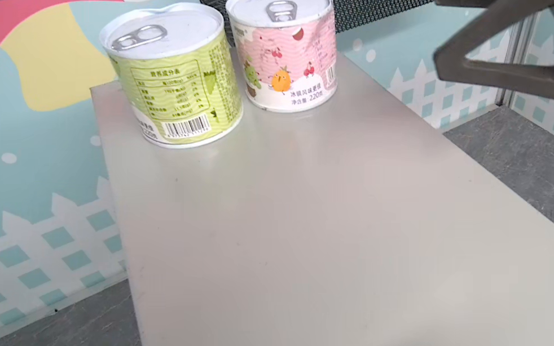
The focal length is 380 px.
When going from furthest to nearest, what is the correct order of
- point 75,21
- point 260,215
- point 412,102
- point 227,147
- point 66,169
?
1. point 412,102
2. point 66,169
3. point 75,21
4. point 227,147
5. point 260,215

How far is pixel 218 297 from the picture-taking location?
189mm

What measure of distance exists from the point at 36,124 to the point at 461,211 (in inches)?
21.40

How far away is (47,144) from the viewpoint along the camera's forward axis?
0.577m

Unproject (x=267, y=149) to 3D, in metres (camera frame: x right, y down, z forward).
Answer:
(-0.003, -0.014, 0.272)

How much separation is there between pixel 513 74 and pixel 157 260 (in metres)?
0.207

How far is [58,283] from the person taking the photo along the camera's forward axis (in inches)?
26.76

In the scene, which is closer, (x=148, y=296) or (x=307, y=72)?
(x=148, y=296)

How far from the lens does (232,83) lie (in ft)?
0.934

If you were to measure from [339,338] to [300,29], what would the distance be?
18.9cm

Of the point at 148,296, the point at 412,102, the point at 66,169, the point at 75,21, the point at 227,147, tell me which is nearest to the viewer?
the point at 148,296

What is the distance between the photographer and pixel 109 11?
531 millimetres

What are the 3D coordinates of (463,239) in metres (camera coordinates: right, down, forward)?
(0.100, 0.033, 0.185)

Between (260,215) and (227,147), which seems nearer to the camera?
(260,215)

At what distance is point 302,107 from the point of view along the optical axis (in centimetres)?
29.8

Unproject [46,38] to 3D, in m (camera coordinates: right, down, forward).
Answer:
(-0.256, -0.139, 0.523)

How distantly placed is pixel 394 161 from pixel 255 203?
0.091 metres

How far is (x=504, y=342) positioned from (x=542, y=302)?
0.030m

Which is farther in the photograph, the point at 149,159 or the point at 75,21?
the point at 75,21

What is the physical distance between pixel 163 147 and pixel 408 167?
0.170 meters

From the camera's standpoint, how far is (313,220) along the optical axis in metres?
0.215

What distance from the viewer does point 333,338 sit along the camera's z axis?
16.0 cm

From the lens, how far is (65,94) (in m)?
0.557
